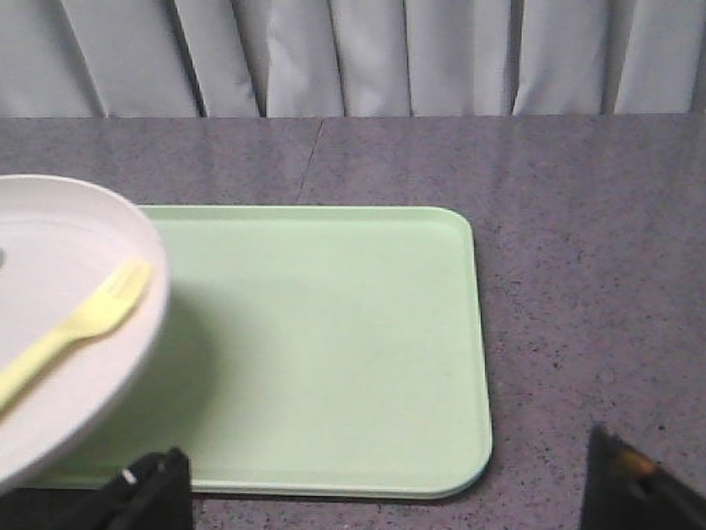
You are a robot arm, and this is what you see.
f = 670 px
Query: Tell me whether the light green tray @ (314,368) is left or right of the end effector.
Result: It's left for the light green tray @ (314,368).
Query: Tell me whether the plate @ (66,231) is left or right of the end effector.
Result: It's left for the plate @ (66,231).
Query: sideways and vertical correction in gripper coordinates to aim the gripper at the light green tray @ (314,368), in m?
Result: It's 0.038m left and 0.101m down in the gripper's frame.
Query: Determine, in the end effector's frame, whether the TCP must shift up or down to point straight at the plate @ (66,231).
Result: In the gripper's frame, pointing straight at the plate @ (66,231) requires the gripper to move down.
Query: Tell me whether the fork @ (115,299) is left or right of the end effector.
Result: It's left for the fork @ (115,299).
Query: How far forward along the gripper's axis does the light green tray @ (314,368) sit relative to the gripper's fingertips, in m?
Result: Approximately 0.265m.
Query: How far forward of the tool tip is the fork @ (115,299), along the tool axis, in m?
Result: 0.238m.
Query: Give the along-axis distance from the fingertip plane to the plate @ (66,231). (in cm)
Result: 29.8cm or so.
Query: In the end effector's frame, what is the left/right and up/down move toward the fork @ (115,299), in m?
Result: To line the gripper up with the fork @ (115,299) in its own frame, it should move 0.139m left and 0.048m down.
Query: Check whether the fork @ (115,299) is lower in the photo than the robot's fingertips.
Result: No.
